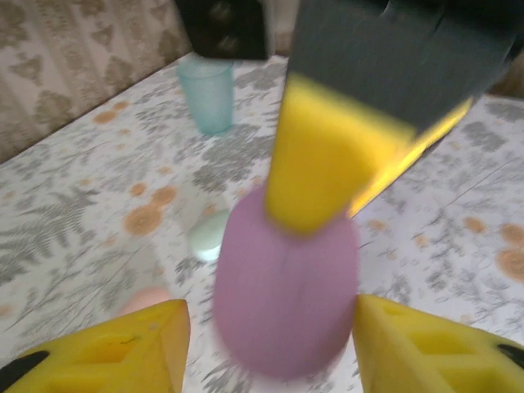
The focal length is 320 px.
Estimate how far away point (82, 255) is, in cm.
34.4
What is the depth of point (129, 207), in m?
0.391
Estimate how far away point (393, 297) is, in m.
0.295
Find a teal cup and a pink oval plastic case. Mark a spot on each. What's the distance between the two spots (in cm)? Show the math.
Teal cup: at (206, 79), depth ≈ 41.3 cm
Pink oval plastic case: at (284, 300), depth ≈ 8.7 cm
Offset in the image plane ≈ 19.8 cm
Depth offset = 41.3 - 8.7 = 32.6 cm
Straight-line distance = √(offset in the image plane² + depth offset²) = √(19.8² + 32.6²) = 38.1 cm
